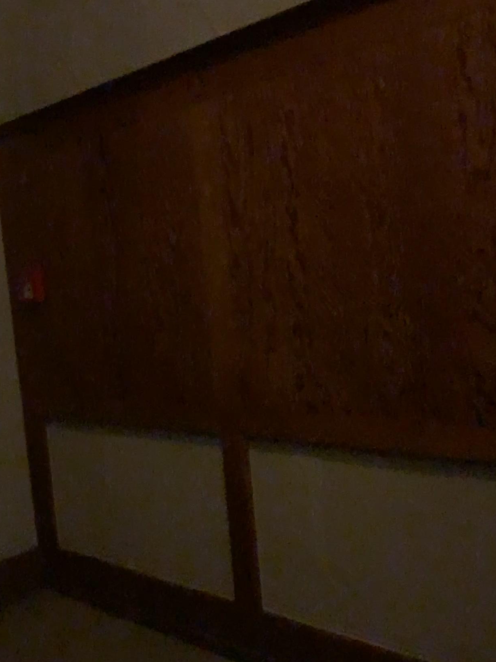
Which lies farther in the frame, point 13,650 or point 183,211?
point 13,650

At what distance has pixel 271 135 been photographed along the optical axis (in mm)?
2133

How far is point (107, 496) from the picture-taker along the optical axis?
2.95m

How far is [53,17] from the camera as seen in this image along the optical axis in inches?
110

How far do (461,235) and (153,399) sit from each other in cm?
142

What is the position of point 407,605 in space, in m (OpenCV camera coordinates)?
(0.50, 0.86, 2.06)

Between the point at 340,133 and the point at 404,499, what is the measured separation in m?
1.14

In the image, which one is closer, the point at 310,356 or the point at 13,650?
the point at 310,356

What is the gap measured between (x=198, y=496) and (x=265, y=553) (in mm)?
360

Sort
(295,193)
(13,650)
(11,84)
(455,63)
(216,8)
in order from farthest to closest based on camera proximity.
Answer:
(11,84) → (13,650) → (216,8) → (295,193) → (455,63)

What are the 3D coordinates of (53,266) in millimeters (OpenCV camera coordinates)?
(-893, -298, 2975)

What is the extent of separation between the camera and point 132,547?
288 centimetres

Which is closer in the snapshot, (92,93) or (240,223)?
(240,223)

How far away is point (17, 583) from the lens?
3.14 meters

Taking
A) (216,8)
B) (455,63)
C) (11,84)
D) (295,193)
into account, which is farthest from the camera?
(11,84)

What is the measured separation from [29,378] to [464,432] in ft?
7.08

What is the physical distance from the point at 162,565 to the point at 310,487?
2.99ft

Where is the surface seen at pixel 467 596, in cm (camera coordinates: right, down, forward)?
(65, 78, 193)

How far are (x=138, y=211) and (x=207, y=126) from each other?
471 millimetres

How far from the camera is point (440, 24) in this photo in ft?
5.73

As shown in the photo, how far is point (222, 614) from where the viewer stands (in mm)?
2545

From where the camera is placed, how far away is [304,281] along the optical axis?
2125 millimetres

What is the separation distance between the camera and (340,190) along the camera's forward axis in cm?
200
